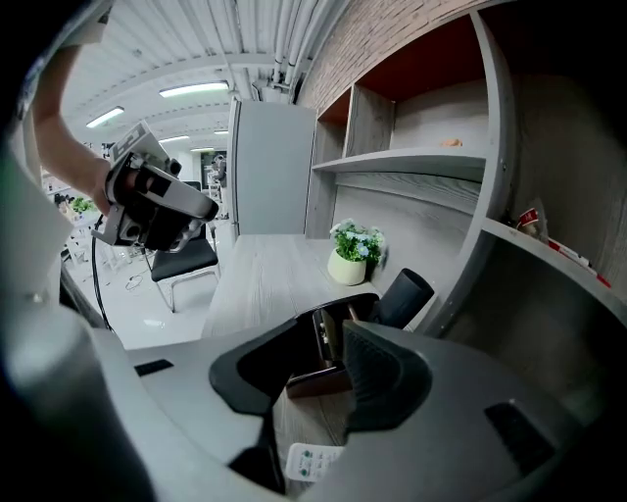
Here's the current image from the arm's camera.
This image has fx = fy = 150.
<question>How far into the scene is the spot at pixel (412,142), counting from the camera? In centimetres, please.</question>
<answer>The depth is 27.1 cm.</answer>
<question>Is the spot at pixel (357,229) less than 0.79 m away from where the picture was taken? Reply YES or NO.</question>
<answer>YES</answer>
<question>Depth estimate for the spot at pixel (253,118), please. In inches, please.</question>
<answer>It's about 27.5 in away.</answer>
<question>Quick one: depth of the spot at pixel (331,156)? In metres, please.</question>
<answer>Maybe 0.587 m.</answer>
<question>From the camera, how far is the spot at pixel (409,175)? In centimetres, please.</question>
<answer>About 27.4 cm from the camera.</answer>
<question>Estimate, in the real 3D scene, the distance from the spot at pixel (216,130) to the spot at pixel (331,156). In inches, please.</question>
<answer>I'd say 224.3 in.</answer>
